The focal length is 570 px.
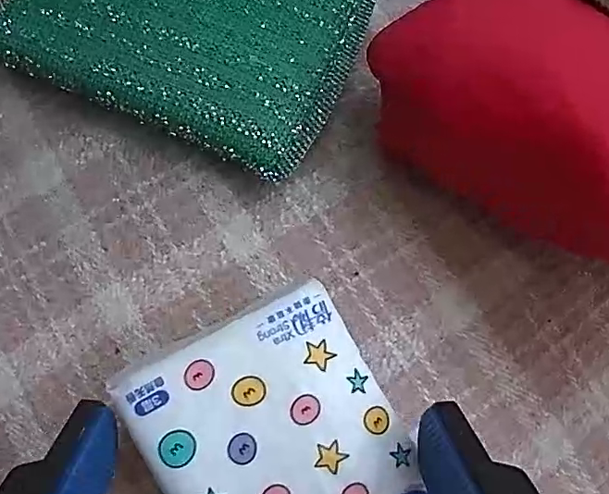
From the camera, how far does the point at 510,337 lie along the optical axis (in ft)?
0.507

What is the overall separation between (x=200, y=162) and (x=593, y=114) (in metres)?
0.108

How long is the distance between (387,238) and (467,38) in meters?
0.060

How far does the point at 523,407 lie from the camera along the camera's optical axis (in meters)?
0.148

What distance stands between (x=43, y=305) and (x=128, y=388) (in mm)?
48

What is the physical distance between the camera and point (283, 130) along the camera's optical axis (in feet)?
0.501

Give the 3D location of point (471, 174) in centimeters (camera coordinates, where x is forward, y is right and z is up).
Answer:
(14.1, 4.3, 1.9)

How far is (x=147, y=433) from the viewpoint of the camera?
0.110 m

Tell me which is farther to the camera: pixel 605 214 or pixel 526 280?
pixel 526 280

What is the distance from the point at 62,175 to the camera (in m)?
0.156

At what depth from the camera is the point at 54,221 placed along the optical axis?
151 mm

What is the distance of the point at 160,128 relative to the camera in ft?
0.509

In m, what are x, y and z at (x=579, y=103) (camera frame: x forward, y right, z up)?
(0.127, 0.068, 0.036)

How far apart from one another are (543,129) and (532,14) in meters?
0.044

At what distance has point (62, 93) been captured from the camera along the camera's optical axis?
0.540ft

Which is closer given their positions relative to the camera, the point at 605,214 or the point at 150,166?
the point at 605,214

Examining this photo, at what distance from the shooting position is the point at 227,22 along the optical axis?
159 mm

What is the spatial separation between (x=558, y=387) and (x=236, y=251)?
0.330 feet

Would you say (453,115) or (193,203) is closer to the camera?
(453,115)

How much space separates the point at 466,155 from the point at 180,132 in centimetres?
7.7

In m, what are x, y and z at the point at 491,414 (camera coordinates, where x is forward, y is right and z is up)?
(0.147, 0.052, -0.046)
